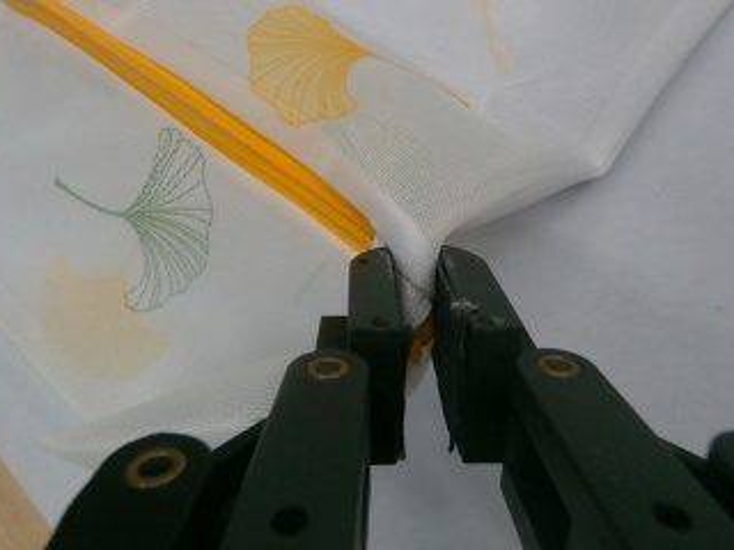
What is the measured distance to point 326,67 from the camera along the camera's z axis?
161mm

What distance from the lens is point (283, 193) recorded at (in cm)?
15.5

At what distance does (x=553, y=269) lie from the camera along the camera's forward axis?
128mm

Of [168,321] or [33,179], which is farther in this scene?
[33,179]

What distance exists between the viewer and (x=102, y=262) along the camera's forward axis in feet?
0.548

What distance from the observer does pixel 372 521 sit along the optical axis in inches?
4.89

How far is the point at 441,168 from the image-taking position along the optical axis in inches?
4.95

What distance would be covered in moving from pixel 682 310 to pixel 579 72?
0.071 meters

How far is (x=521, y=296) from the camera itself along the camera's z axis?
0.421 feet

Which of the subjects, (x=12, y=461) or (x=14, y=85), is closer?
(x=12, y=461)

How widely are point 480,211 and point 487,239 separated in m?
0.013

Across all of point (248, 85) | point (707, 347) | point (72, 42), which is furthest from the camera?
point (72, 42)

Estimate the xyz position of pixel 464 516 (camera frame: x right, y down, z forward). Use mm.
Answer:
(24, 58, 118)

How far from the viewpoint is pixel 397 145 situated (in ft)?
0.445

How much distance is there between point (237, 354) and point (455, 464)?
71mm

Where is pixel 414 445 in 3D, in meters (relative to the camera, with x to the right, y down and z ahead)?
(0.012, 0.043, 0.126)

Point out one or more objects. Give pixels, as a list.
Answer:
- mesh (416, 138)
